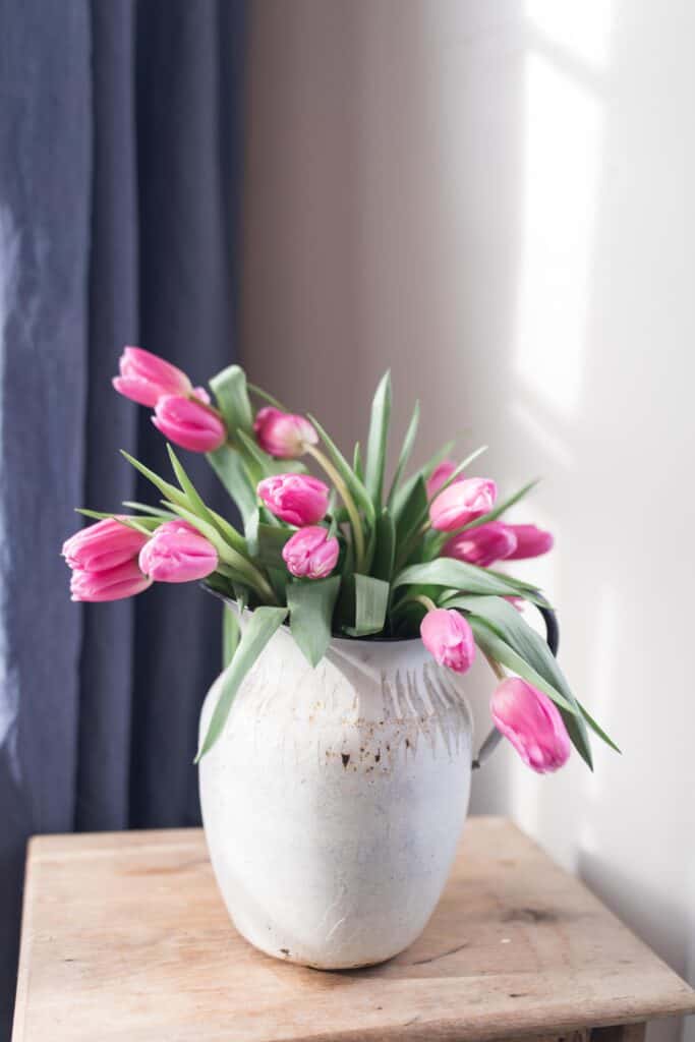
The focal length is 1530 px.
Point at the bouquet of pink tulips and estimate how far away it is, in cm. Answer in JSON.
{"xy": [335, 547], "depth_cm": 105.0}
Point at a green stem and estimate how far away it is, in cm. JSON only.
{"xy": [347, 504], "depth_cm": 111.0}
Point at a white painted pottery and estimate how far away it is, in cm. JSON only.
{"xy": [338, 797], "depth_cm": 107.1}
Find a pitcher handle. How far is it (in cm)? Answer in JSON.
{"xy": [554, 648], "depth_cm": 114.7}
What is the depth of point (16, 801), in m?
1.38
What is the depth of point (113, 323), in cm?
142.5
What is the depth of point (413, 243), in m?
1.54
